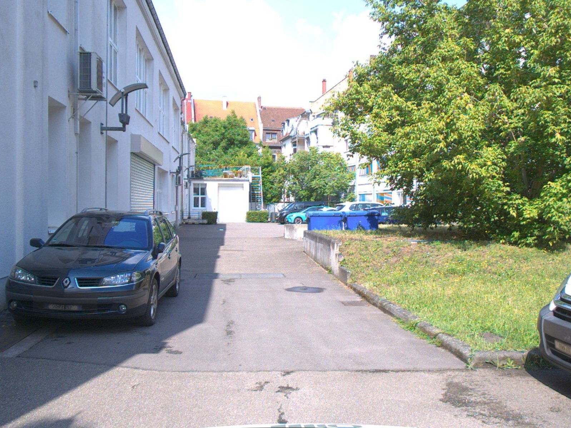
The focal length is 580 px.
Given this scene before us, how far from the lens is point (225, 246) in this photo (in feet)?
75.5

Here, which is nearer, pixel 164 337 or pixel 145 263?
pixel 164 337

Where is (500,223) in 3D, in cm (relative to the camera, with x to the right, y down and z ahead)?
(545, 23, 1460)

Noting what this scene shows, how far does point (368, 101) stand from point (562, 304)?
11429 millimetres

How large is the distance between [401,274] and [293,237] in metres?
15.5

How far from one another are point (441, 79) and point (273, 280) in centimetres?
651

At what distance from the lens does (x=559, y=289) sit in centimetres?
539

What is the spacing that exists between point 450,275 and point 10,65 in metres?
8.29

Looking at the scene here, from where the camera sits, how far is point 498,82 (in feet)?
46.4

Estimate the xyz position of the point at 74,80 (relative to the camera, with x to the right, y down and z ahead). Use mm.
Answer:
(-4214, -2545, 11483)

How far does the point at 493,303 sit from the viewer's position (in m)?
8.78

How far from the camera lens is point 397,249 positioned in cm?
1375

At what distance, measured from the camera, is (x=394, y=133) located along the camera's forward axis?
14191 mm

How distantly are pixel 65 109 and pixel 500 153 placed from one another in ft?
30.8

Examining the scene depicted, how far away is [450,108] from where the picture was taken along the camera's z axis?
516 inches

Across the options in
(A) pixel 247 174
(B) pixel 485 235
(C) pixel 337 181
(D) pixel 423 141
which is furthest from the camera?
(C) pixel 337 181

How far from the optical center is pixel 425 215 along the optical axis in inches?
664

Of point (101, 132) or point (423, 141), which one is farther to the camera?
point (101, 132)

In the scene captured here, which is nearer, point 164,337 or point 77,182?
point 164,337

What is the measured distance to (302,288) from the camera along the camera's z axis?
11917 millimetres

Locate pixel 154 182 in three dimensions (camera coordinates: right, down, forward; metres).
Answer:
(-5.72, -1.31, 25.23)

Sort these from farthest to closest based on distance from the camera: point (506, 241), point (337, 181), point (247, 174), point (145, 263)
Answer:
point (337, 181)
point (247, 174)
point (506, 241)
point (145, 263)

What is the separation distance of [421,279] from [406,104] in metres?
6.19
